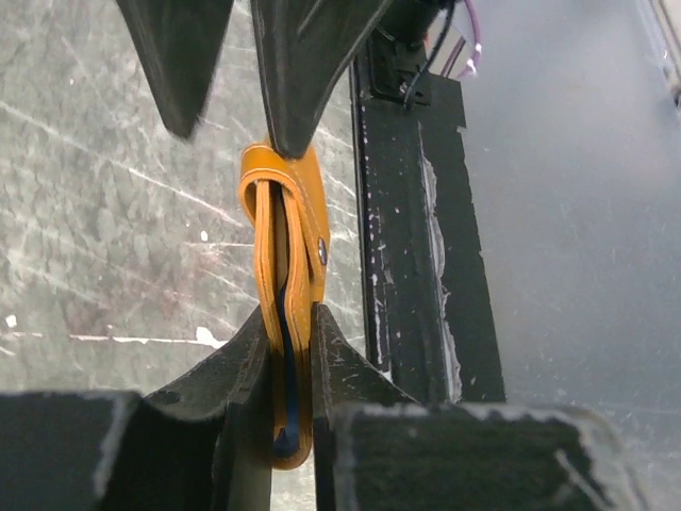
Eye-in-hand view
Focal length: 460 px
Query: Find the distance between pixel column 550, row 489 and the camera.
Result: From where the picture was taken, pixel column 550, row 489 is about 3.1 cm away.
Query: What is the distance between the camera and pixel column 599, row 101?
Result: From the lens, pixel column 599, row 101 is about 62.8 cm away.
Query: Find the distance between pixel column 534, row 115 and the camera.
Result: Pixel column 534, row 115 sits 56.6 cm from the camera.
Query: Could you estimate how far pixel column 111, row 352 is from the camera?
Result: The camera sees pixel column 111, row 352 at a depth of 30.6 cm.
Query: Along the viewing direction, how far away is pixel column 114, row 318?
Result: The camera is separated from pixel column 114, row 318 by 31.5 cm.
